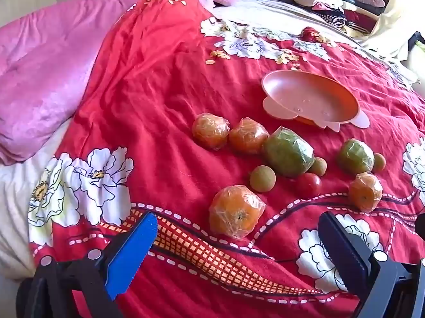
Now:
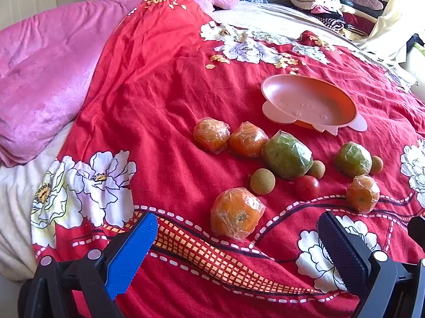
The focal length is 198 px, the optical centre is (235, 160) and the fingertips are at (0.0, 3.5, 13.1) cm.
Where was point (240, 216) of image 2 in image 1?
[239, 214]
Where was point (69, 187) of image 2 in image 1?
[66, 184]
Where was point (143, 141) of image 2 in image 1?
[140, 137]
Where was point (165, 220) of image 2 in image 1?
[163, 218]
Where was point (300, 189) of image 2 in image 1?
[302, 187]
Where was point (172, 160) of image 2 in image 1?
[170, 157]
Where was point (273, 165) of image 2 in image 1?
[273, 162]
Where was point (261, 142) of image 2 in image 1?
[261, 139]
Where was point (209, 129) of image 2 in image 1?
[208, 125]
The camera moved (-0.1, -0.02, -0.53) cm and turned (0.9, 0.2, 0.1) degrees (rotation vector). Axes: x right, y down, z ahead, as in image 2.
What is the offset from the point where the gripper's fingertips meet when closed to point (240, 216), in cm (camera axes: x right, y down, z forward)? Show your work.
In image 1: (239, 214)
Lens distortion: small
Corrected for the turn = (239, 214) rotated by (-0.9, -0.2, -0.1) degrees = (238, 217)
Parallax in x = 238 - 240 = -2 px, too small to triangulate
Depth ≈ 15.3 cm
Right of the camera = (x - centre x) · depth / focal length = (240 - 235) · 15.3 / 198 = 0.4 cm
Down from the camera = (y - centre y) · depth / focal length = (216 - 160) · 15.3 / 198 = 4.3 cm
Offset = (right, down, depth) - fingertips = (0.4, 4.3, 15.3) - (0.0, 3.5, 13.1) = (0.4, 0.8, 2.2) cm
Between the fingers? no
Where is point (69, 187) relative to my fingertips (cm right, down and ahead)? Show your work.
In image 1: (66, 184)
Lens distortion: too large to triangulate
Depth ≈ 15.6 cm
Right of the camera ≈ -17.9 cm
Down from the camera ≈ 2.9 cm
Offset = (right, down, depth) - fingertips = (-17.9, 2.9, 15.6) - (0.0, 3.5, 13.1) = (-17.9, -0.6, 2.5) cm
Between the fingers? no
